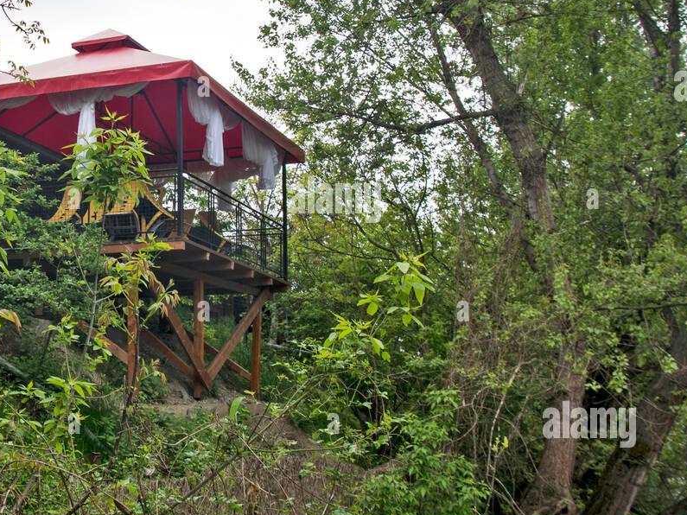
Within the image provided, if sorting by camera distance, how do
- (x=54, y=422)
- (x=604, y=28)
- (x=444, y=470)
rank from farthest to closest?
(x=604, y=28) > (x=444, y=470) > (x=54, y=422)

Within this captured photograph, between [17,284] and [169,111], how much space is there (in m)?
4.36

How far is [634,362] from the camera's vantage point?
10081 millimetres

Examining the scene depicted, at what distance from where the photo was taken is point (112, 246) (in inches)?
389

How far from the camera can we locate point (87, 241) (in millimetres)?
8935

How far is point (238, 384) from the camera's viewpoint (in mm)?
14486

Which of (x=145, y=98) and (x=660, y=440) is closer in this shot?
(x=660, y=440)

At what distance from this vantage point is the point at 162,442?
5170 millimetres

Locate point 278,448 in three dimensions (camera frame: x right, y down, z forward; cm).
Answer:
(-45, 132, 555)

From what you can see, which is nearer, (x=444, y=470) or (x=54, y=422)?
(x=54, y=422)

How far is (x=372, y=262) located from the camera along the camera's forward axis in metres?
13.8

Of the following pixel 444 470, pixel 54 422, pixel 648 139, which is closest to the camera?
pixel 54 422

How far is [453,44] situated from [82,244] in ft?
22.6

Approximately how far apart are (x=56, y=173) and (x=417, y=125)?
5814 millimetres

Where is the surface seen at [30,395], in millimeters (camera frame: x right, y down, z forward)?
(-1978, 871, 5064)

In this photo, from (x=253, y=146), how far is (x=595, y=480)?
7329 mm

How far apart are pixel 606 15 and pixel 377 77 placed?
11.8ft

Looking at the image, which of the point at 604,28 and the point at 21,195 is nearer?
the point at 21,195

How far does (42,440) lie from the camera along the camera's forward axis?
15.7 ft

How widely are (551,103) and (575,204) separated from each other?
245 cm

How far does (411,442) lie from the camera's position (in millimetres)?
8318

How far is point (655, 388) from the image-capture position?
990 centimetres

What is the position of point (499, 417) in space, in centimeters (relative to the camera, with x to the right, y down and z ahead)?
(183, 188, 946)
